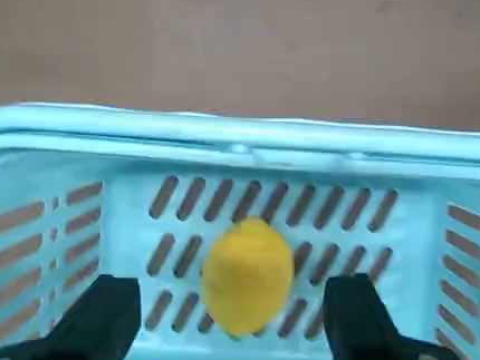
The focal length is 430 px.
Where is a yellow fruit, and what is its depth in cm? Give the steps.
Position in the image: (247, 274)
Edge pixels: (209, 314), (285, 238)
Apparent size = √((285 - 209)² + (314 - 238)²) = 107 px
Real size ≈ 7.5 cm
Depth = focal length · real size / apparent size = 430 · 7.5 / 107 = 30.1 cm
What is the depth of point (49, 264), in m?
0.26
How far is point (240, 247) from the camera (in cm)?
29.7
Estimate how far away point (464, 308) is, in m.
0.29
